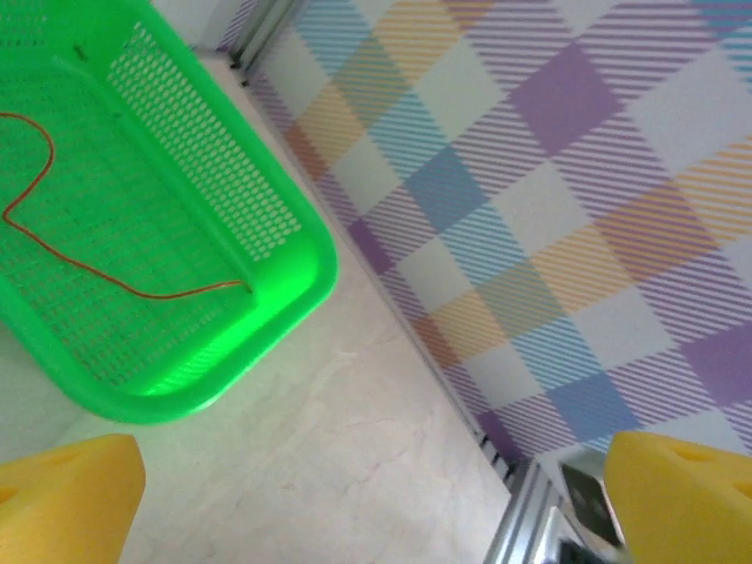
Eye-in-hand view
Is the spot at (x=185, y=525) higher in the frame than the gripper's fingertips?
No.
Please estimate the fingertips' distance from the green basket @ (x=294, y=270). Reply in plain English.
Measured at the fingertips, my distance to the green basket @ (x=294, y=270) is 37.2 centimetres.
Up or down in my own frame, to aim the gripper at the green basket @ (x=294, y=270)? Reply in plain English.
To aim directly at the green basket @ (x=294, y=270), the end effector must shift, in its own frame, down.
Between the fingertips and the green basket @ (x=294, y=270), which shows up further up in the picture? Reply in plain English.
The green basket @ (x=294, y=270) is further up in the picture.
